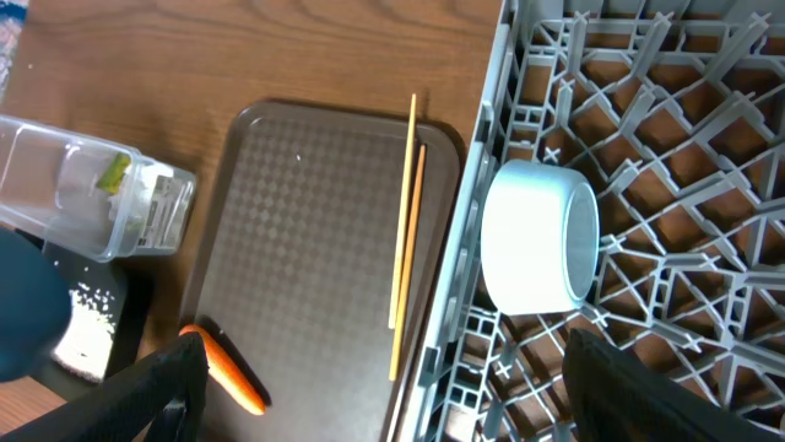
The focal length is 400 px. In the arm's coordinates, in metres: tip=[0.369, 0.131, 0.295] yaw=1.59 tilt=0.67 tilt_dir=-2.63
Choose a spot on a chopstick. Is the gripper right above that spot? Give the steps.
Chopstick: at (421, 161)
Where the gripper would land: (502, 303)
Error right in the image ≈ -0.076 m
Error up in the image ≈ 0.141 m
Image right, in the arm's axes = (cos(yaw), sin(yaw)) = (cos(1.59), sin(1.59)) = (-0.019, 1.000)
Image up, in the arm's axes = (-sin(yaw), cos(yaw)) = (-1.000, -0.019)
Move = error right × image right + error up × image up = -0.076 × (-0.019, 1.000) + 0.141 × (-1.000, -0.019) = (-0.140, -0.079) m
Target = tip + move = (0.369, 0.131) + (-0.140, -0.079) = (0.229, 0.052) m
Length of the move = √((-0.140)² + (-0.079)²) = 0.161 m
Lined up (within 0.02 m)? 0.161 ≥ 0.02, so no
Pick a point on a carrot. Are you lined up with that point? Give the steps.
Carrot: at (243, 398)
Where the gripper would land: (502, 303)
Error right in the image ≈ -0.280 m
Error up in the image ≈ -0.111 m
Image right, in the arm's axes = (cos(yaw), sin(yaw)) = (cos(1.59), sin(1.59)) = (-0.019, 1.000)
Image up, in the arm's axes = (-sin(yaw), cos(yaw)) = (-1.000, -0.019)
Move = error right × image right + error up × image up = -0.280 × (-0.019, 1.000) + (-0.111) × (-1.000, -0.019) = (0.116, -0.278) m
Target = tip + move = (0.369, 0.131) + (0.116, -0.278) = (0.485, -0.147) m
Length of the move = √(0.116² + (-0.278)²) = 0.301 m
Lined up (within 0.02 m)? 0.301 ≥ 0.02, so no
